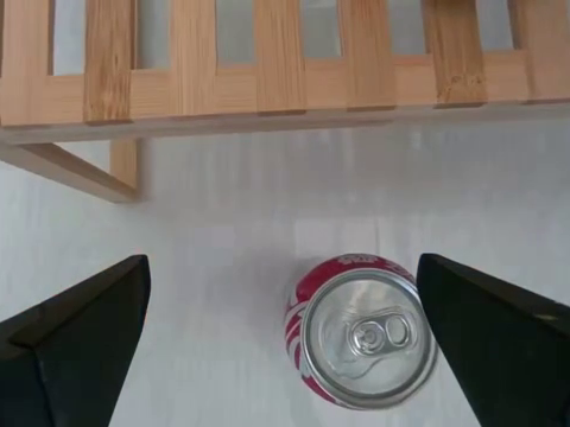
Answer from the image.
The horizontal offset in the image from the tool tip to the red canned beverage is 3 centimeters to the right.
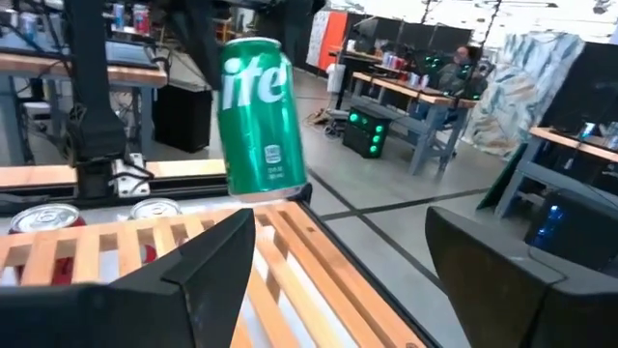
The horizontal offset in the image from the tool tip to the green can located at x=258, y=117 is 5 centimeters to the left.
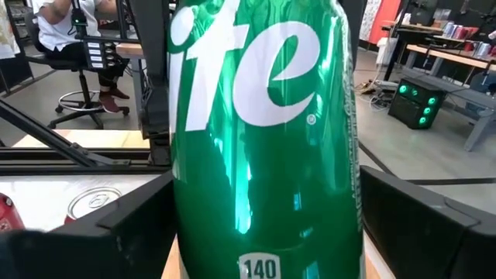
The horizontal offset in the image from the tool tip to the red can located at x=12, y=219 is 27 centimeters to the left.
